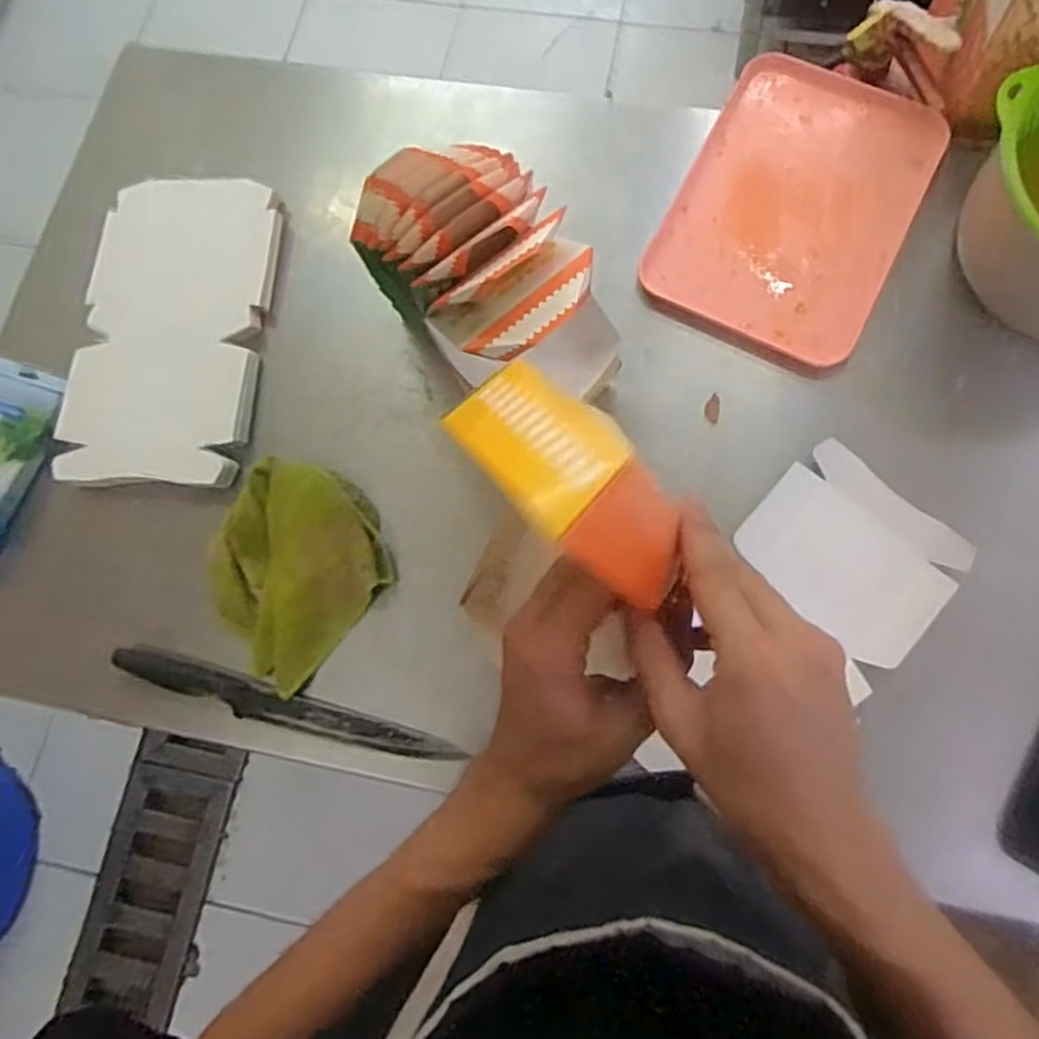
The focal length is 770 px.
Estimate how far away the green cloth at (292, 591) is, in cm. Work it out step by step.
Edges: (355, 484), (232, 630)
Physical span ~ 16.8 cm
Apparent span = sqrt((355 - 232)**2 + (630 - 484)**2) = 191 px
Distance = focal length * physical span / apparent span = 770 * 16.8 / 191 = 67.7 cm
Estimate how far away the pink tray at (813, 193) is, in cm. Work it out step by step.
Edges: (852, 78), (731, 338)
Physical span ~ 28.0 cm
Apparent span = sqrt((852 - 731)**2 + (338 - 78)**2) = 287 px
Distance = focal length * physical span / apparent span = 770 * 28.0 / 287 = 75.1 cm
